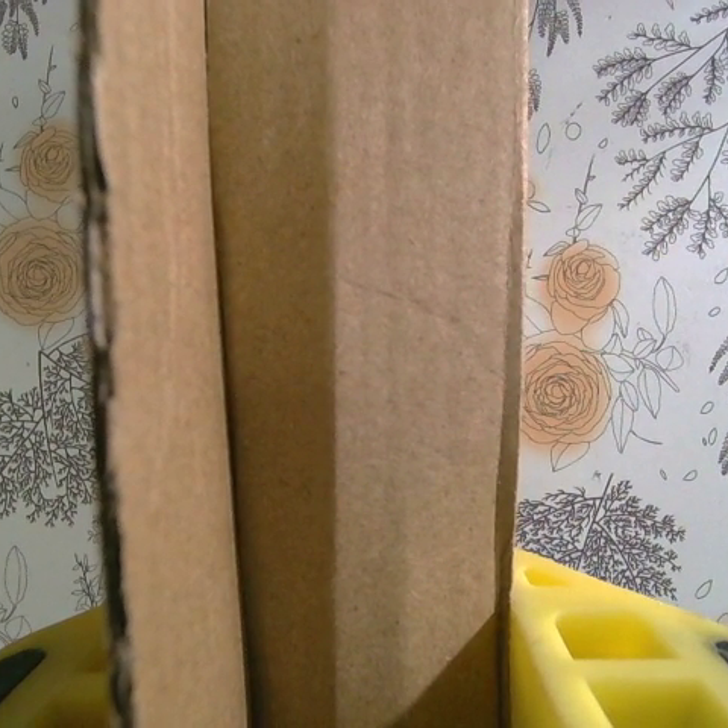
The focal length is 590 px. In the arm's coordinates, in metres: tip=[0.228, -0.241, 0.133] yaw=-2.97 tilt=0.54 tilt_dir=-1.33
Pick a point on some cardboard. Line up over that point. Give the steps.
Cardboard: pixel (364, 122)
Where the gripper would land: (379, 581)
Error right in the picture ≈ 0.002 m
Error up in the picture ≈ 0.056 m
Picture right, in the arm's axes = (cos(yaw), sin(yaw)) = (cos(-2.97), sin(-2.97)) = (-0.985, -0.171)
Picture up, in the arm's axes = (-sin(yaw), cos(yaw)) = (0.171, -0.985)
Move = error right * picture right + error up * picture up = 0.002 * (-0.985, -0.171) + 0.056 * (0.171, -0.985) = (0.008, -0.056) m
Target = tip + move = (0.228, -0.241) + (0.008, -0.056) = (0.236, -0.297) m
Distance to move = sqrt(0.008^2 + (-0.056)^2) = 0.057 m
Lined up already (within 0.02 m)? 0.057 >= 0.02, so no
